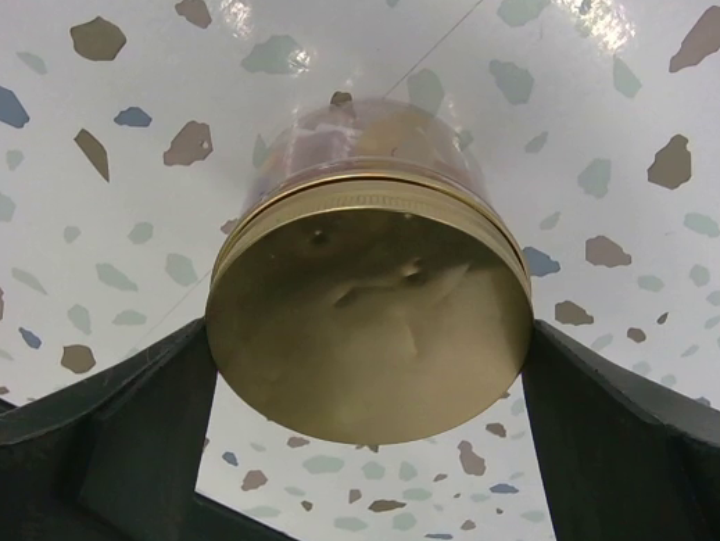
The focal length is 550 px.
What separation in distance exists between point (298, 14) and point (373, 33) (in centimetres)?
2.2

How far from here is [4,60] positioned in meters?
0.165

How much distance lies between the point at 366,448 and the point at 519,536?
124 millimetres

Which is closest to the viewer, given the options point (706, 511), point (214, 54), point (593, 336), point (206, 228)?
point (706, 511)

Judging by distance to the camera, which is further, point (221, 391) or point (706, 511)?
point (221, 391)

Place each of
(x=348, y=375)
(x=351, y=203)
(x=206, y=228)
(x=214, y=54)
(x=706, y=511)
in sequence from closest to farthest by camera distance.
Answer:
(x=706, y=511) < (x=351, y=203) < (x=348, y=375) < (x=214, y=54) < (x=206, y=228)

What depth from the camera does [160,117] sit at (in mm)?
175

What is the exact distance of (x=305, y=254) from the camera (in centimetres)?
11.8

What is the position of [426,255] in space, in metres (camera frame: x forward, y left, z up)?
(0.119, -0.015, 0.003)

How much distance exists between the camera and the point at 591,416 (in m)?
0.100

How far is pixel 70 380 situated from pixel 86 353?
2.2 cm

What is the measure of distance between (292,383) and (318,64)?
94 millimetres

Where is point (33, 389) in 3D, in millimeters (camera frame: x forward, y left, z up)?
(252, 149, -54)

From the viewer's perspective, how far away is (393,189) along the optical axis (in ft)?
0.382

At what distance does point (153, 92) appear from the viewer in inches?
6.69

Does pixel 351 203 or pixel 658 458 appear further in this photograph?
pixel 351 203

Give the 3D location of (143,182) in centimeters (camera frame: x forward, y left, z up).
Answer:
(18.9, 7.4, 3.0)

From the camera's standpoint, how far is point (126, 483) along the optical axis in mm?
94

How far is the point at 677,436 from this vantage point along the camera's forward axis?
0.071 m

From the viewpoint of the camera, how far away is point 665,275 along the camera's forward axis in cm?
20.7

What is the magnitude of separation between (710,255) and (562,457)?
13.3cm

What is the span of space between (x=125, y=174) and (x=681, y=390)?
251 mm

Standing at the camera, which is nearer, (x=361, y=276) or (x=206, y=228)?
(x=361, y=276)
